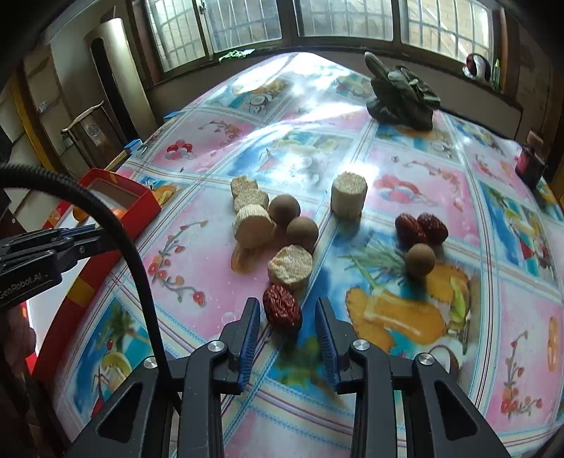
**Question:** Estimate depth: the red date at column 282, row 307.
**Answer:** 0.116 meters.

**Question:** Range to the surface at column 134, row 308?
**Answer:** 0.141 meters.

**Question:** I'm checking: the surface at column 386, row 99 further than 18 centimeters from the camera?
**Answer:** Yes.

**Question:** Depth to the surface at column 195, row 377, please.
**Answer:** 0.060 meters.

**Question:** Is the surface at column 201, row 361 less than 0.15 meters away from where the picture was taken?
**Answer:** Yes.

